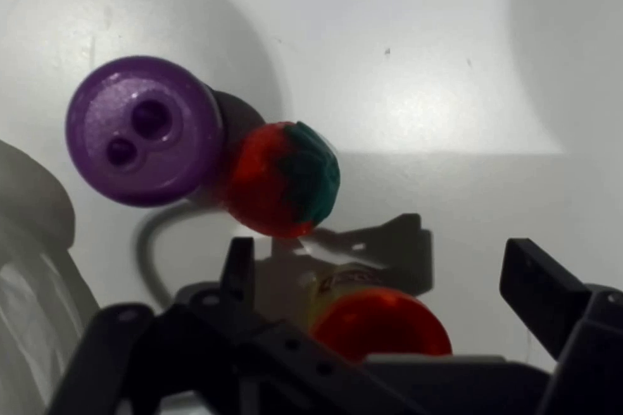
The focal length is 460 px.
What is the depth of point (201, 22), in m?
0.19
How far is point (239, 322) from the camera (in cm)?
10.5
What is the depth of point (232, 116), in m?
0.19
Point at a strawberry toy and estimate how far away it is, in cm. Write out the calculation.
Position in the image: (281, 182)
Opposite edges: (266, 235), (302, 122)
Apparent size = sqrt((302 - 266)**2 + (235 - 122)**2) = 119 px
True size ~ 4.2 cm
Distance from the camera = focal length * true size / apparent size = 460 * 4.2 / 119 = 16.2 cm
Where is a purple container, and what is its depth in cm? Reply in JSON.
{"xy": [144, 130], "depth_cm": 13.4}
